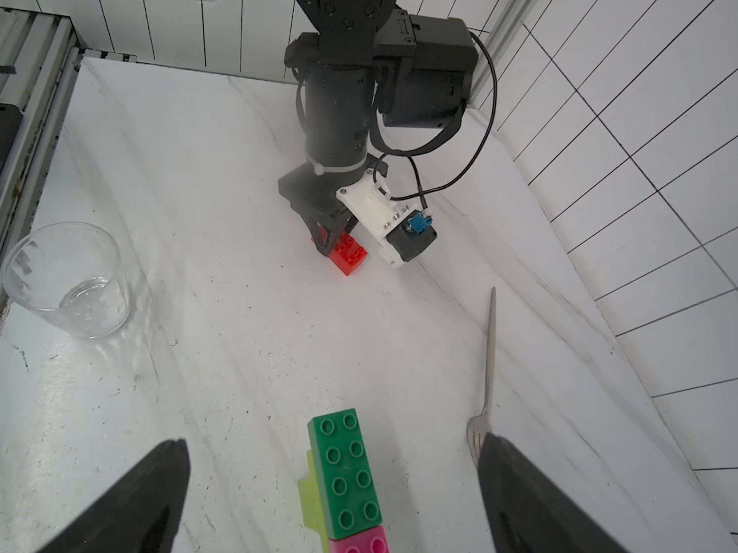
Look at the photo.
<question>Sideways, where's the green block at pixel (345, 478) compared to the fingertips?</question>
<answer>right 0.7 cm</answer>
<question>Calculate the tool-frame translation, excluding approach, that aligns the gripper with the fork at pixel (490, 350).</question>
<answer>right 18.5 cm, then down 17.2 cm</answer>
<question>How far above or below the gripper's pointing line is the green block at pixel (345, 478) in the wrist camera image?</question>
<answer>down 12.1 cm</answer>
